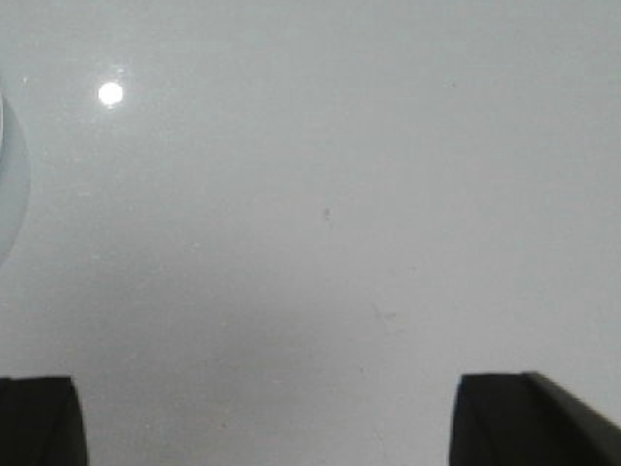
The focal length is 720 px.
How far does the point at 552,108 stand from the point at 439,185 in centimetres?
8.0

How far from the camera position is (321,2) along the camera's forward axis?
0.43m

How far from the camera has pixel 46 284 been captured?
1.178 feet

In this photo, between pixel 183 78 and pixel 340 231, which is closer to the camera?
pixel 340 231

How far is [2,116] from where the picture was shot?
0.37m

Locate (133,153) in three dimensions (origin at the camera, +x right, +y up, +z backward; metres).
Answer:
(-0.096, 0.043, -0.387)

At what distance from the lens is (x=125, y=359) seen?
0.35m

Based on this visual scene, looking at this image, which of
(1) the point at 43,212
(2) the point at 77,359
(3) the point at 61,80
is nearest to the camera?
(2) the point at 77,359

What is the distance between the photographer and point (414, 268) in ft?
1.23

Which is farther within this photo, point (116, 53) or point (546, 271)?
point (116, 53)

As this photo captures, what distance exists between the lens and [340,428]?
0.35 m

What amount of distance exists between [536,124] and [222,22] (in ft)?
0.60

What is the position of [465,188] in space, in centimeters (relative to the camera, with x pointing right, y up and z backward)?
(8.2, 2.3, -39.2)

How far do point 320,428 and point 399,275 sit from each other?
87 millimetres

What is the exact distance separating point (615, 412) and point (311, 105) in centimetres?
21.6

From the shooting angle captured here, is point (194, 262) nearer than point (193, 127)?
Yes

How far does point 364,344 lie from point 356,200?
7.7cm

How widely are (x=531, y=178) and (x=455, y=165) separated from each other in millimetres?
40

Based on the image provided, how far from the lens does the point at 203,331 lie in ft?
1.17

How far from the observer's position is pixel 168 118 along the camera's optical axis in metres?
0.40

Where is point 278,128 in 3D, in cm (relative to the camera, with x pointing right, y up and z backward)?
(-1.7, 5.7, -39.7)

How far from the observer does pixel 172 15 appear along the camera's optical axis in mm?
418

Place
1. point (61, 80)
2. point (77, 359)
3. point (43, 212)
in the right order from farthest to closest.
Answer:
point (61, 80), point (43, 212), point (77, 359)
